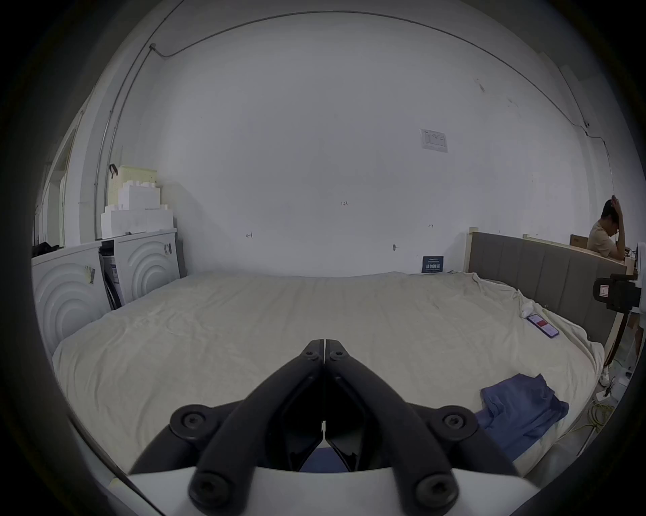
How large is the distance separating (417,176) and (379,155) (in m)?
0.291

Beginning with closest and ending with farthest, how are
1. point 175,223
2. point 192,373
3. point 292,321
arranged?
point 192,373 < point 292,321 < point 175,223

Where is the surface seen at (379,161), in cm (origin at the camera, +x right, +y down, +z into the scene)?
(37.0, -63.1, 111.1)

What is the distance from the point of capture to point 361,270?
1250 mm

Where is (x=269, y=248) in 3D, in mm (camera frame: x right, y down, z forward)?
(-356, -62, 1251)

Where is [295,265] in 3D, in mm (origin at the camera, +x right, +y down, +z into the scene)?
(-183, 48, 1263)

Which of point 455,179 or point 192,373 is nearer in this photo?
point 192,373

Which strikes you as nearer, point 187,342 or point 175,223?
point 187,342

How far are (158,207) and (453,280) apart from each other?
6.595ft

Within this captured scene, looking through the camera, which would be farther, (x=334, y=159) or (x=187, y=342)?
(x=334, y=159)

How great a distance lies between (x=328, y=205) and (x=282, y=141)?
0.544 m

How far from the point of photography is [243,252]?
1.264 metres

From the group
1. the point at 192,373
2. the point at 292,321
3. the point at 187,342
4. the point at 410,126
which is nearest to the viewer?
the point at 192,373

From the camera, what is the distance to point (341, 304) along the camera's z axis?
0.768 meters

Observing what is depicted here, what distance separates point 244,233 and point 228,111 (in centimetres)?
98.8

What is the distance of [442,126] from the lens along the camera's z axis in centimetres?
101.8

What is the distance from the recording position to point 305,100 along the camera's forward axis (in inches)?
40.81

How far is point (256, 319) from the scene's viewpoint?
629mm

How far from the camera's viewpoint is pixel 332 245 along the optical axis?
1229mm

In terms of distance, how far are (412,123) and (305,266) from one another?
127.7 centimetres

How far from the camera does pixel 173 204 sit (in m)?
1.218

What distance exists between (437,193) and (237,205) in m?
1.391

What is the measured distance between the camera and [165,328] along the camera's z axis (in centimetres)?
48.6
